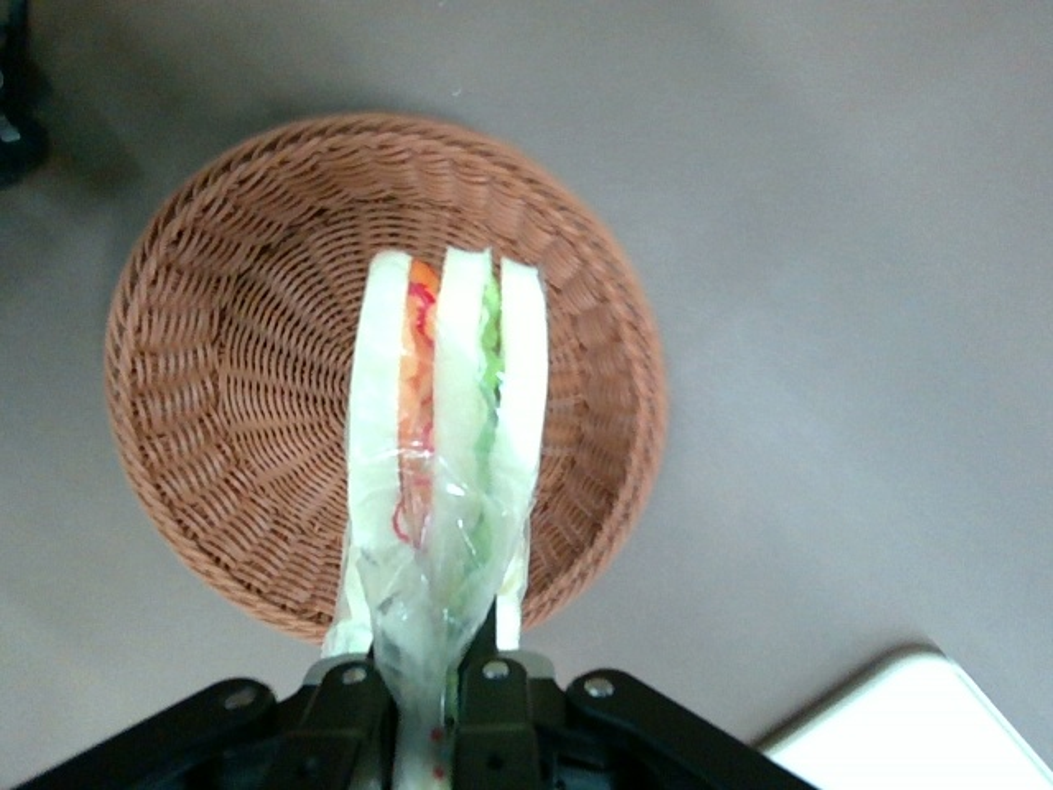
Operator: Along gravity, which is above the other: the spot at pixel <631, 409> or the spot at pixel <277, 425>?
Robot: the spot at pixel <631, 409>
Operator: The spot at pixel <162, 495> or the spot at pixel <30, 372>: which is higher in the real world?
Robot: the spot at pixel <162, 495>
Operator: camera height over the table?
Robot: roughly 15 inches
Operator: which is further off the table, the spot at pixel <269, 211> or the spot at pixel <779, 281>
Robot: the spot at pixel <269, 211>
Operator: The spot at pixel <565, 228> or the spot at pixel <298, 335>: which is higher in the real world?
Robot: the spot at pixel <565, 228>
